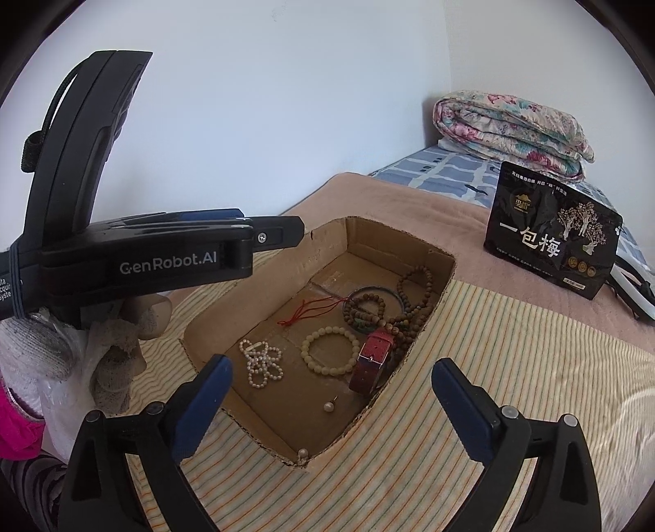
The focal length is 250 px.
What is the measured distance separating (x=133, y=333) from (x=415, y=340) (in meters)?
0.192

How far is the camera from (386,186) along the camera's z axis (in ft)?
1.809

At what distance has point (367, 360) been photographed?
186 mm

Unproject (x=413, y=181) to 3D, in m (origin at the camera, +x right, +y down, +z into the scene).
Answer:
(0.229, -0.280, 0.623)

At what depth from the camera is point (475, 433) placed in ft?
0.215

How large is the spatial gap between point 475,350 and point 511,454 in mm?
219

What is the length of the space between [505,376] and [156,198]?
517 millimetres

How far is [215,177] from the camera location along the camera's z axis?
0.374 metres

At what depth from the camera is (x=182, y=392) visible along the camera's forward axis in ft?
0.245

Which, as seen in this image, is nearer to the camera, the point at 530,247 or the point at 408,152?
the point at 530,247

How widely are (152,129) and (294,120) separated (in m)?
0.294

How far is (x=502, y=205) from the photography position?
30.4 cm

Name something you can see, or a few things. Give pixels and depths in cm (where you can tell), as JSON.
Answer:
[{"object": "white pearl string", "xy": [260, 362]}, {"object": "cream bead bracelet", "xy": [330, 351]}, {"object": "black snack bag", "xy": [553, 233]}, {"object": "dark bangle", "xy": [403, 302]}, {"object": "red cord", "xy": [295, 316]}, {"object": "open cardboard box", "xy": [328, 242], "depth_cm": 33.6}]

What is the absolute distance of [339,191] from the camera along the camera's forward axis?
0.549m

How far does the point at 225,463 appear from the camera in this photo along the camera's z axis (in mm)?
176

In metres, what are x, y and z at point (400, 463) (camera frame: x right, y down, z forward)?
(0.059, 0.150, 0.165)

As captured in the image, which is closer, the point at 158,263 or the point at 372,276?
the point at 158,263

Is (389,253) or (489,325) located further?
(389,253)
